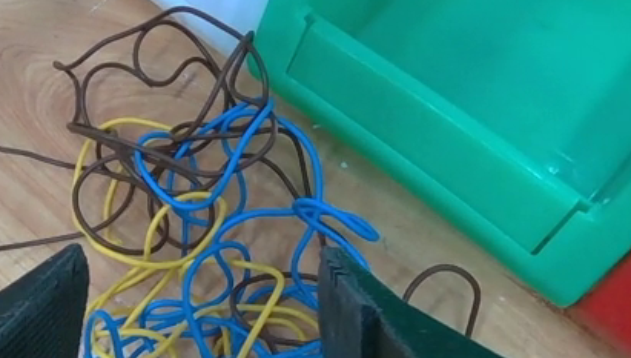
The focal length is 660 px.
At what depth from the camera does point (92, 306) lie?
215 millimetres

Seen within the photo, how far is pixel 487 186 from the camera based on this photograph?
0.617ft

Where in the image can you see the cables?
(215, 291)

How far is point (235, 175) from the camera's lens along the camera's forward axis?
0.755 ft

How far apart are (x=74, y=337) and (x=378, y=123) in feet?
0.355

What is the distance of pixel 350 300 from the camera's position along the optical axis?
0.113m

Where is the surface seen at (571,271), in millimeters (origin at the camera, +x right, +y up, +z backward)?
(66, -24, -180)

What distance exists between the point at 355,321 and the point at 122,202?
0.478 feet

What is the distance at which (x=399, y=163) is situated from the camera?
0.651 feet

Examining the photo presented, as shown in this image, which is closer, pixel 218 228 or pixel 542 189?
pixel 542 189

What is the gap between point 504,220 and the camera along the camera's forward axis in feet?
0.615

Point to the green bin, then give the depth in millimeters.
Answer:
(568, 14), 252 millimeters

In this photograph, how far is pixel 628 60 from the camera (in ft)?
0.800

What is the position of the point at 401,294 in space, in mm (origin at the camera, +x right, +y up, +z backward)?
(27, -37, -217)

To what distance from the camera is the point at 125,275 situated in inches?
8.57

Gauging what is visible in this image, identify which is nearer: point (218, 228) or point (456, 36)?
point (218, 228)

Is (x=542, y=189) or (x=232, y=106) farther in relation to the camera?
(x=232, y=106)

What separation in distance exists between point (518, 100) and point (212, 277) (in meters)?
0.122
